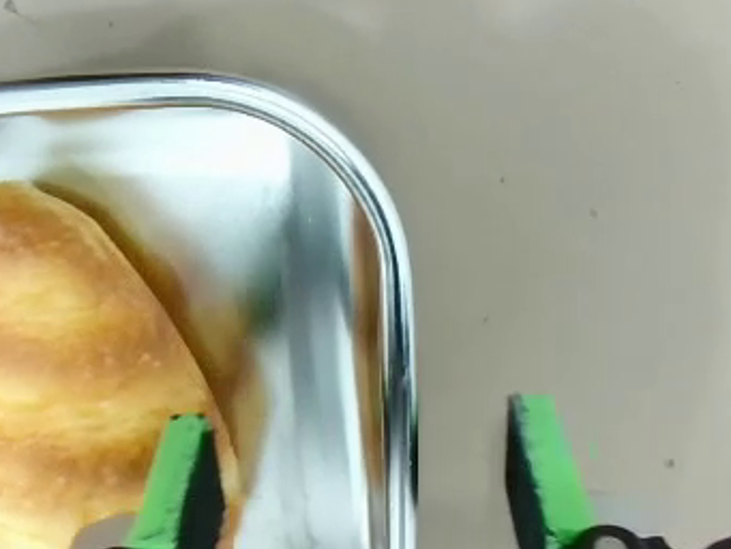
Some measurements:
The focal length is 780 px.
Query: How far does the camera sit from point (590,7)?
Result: 14.0 centimetres
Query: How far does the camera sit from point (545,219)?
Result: 15.8 centimetres
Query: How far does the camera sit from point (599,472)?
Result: 18.4 centimetres
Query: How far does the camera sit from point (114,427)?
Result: 14.0 centimetres
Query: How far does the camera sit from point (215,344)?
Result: 17.3 centimetres
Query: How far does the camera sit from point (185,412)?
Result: 15.1 centimetres
